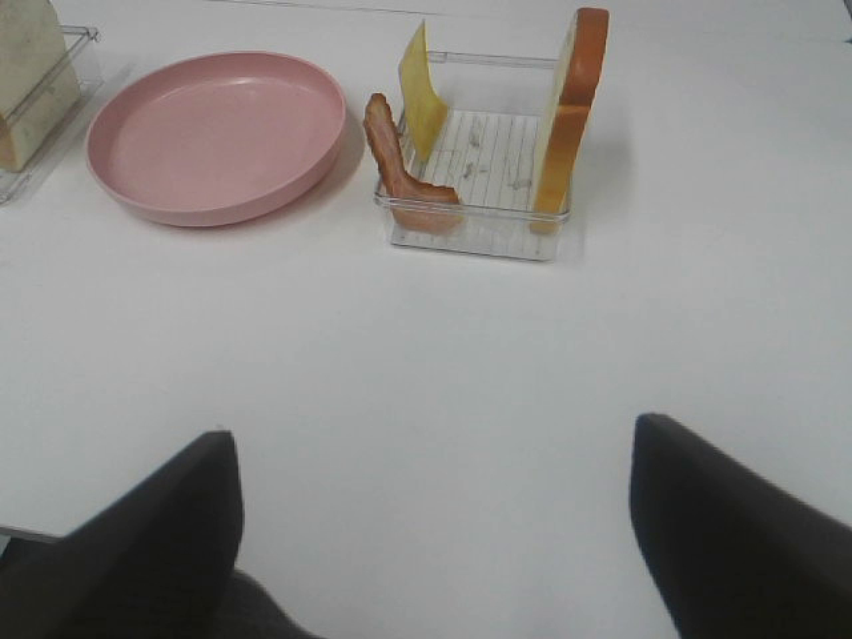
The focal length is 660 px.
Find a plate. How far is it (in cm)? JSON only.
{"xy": [217, 139], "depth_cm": 55.8}
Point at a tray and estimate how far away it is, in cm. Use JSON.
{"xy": [495, 93], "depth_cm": 57.1}
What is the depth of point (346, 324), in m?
0.439
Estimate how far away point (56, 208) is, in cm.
51.9
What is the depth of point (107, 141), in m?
0.538
